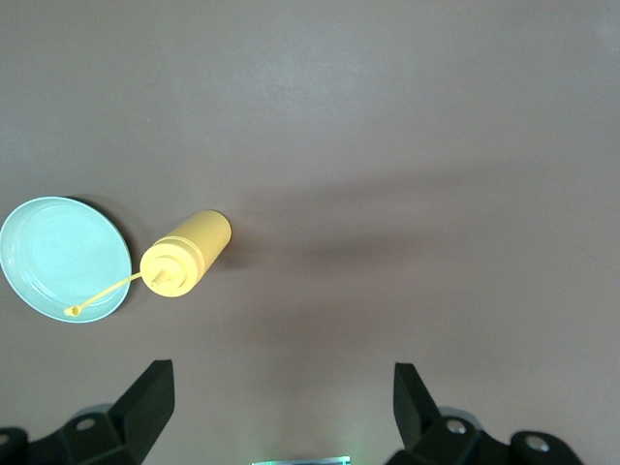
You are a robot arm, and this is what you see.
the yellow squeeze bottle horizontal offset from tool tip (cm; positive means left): 12.7
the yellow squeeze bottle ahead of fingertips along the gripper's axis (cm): 23.4
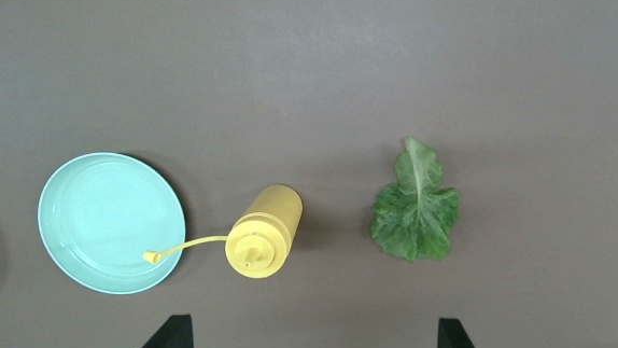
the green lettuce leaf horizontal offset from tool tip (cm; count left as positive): -10.7
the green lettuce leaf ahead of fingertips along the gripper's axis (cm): 38.8
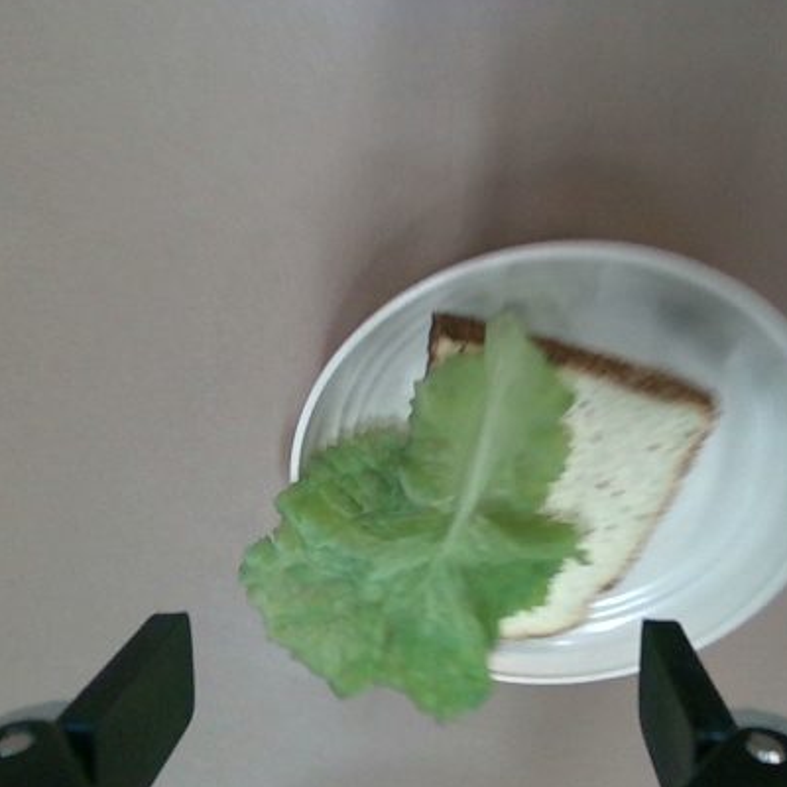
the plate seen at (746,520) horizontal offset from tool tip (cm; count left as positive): -12.4
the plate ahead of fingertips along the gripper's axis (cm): 14.2
